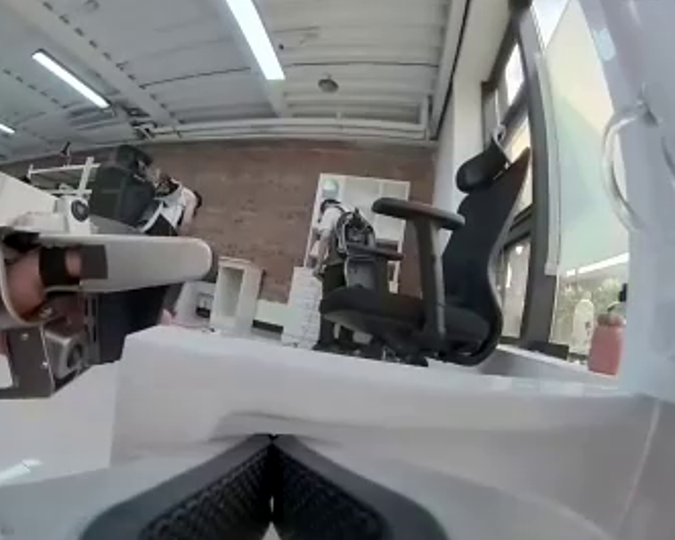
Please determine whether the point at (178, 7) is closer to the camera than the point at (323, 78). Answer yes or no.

yes

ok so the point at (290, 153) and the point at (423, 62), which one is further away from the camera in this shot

Of the point at (290, 153) and the point at (423, 62), the one with the larger depth is the point at (290, 153).

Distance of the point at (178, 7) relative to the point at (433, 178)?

A string stretched from the point at (433, 178) to the point at (178, 7) would measure 3.25 m.

